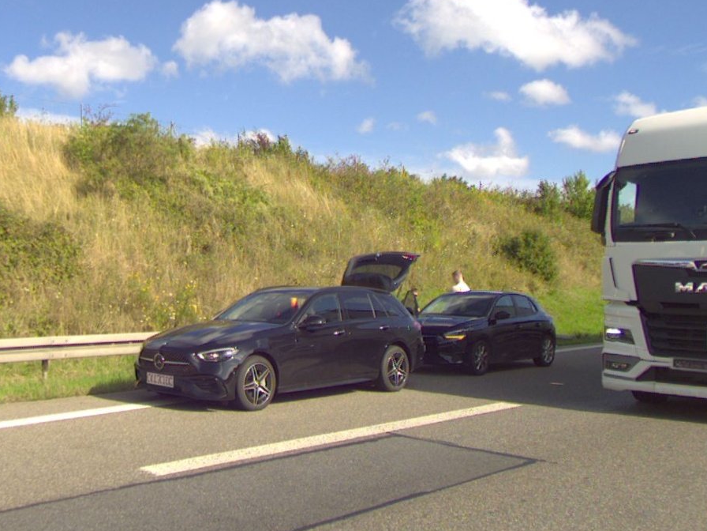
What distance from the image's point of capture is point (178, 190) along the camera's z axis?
23.5 meters

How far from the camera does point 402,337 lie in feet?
38.9

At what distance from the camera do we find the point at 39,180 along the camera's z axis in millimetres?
20243

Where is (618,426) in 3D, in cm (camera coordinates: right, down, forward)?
(276, 166, 917)

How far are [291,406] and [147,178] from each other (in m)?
14.5

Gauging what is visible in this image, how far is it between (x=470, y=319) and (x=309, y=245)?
11.6 m

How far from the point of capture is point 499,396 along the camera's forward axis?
11207mm

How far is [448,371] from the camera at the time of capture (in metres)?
14.1

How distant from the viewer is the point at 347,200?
1310 inches

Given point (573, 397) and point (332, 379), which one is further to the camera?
point (573, 397)

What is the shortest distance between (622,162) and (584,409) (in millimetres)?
3095

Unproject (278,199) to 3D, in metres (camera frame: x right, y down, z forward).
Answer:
(-2.78, -2.30, 28.62)

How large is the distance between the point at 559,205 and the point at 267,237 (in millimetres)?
28487

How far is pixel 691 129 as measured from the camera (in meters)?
10.6

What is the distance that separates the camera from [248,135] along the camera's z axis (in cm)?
4011

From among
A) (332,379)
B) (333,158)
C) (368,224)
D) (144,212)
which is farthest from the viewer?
(333,158)

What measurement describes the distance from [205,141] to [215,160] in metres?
1.73

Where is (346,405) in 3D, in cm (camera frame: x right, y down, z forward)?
(-11, 164, 972)

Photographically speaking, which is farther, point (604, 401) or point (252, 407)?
point (604, 401)

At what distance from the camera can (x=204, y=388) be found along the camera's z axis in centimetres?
900

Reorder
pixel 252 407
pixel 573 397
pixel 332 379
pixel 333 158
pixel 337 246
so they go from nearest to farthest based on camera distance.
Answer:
pixel 252 407
pixel 332 379
pixel 573 397
pixel 337 246
pixel 333 158

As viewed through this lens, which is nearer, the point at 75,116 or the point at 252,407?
the point at 252,407

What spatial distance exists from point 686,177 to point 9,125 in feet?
62.2
